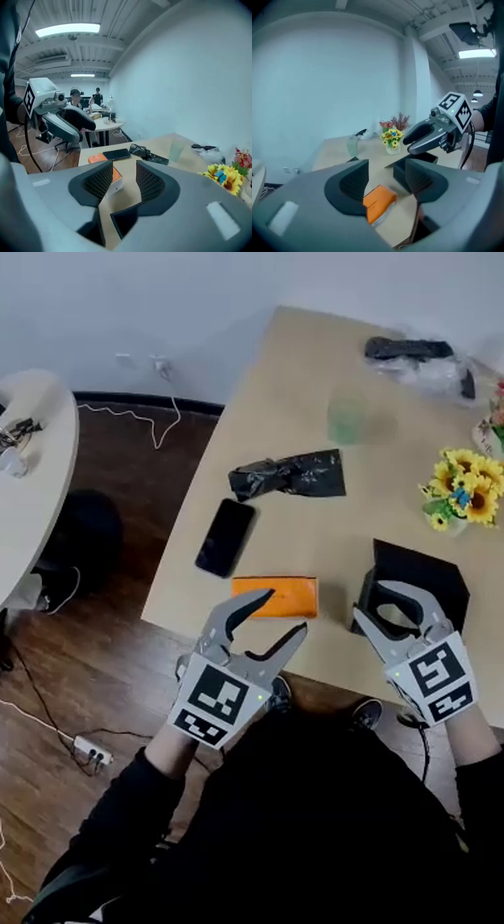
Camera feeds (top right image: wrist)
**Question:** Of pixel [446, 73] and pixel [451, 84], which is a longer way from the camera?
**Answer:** pixel [451, 84]

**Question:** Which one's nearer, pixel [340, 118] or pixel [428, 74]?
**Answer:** pixel [340, 118]

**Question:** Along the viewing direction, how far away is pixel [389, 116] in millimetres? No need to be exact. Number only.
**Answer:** 1183

